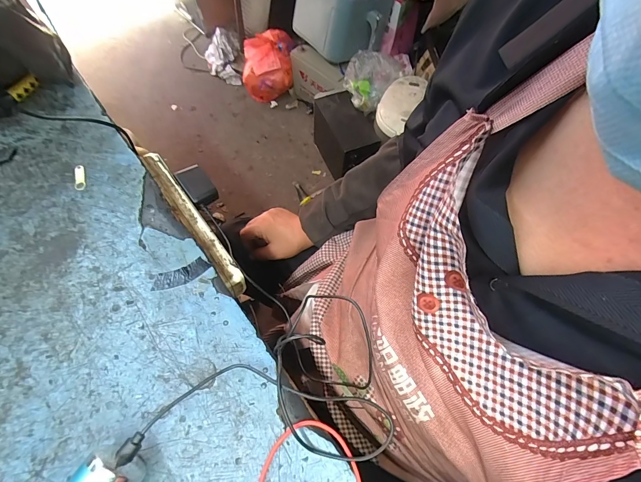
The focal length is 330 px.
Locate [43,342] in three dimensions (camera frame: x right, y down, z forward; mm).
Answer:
(-248, 90, 295)

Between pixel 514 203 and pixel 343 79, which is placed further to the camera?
pixel 343 79

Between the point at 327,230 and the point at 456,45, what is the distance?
13.33 inches

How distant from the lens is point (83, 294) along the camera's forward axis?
315mm

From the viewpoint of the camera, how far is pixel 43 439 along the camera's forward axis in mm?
263

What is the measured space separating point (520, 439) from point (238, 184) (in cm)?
128.7

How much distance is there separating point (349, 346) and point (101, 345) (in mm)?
237

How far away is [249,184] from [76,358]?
1.121m

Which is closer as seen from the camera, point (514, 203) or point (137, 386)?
point (514, 203)

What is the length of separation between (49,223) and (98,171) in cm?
7.4

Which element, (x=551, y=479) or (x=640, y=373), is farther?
(x=551, y=479)

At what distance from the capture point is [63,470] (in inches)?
10.05

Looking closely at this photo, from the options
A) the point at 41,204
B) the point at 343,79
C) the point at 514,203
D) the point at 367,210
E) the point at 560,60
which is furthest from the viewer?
the point at 343,79

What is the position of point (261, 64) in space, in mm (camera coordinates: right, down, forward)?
(-260, -781, 1457)

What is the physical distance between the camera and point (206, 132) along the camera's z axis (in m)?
1.435

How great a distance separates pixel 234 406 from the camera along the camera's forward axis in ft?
0.913

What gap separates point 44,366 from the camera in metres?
0.286

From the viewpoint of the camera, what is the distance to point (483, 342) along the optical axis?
22.4cm

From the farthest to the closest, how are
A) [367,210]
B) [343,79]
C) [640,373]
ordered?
[343,79], [367,210], [640,373]

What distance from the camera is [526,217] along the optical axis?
0.206 metres

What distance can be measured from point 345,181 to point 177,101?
141.0cm

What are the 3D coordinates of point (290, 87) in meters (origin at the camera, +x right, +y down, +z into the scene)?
(-0.140, -0.724, 1.550)

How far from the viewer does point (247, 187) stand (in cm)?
134.6
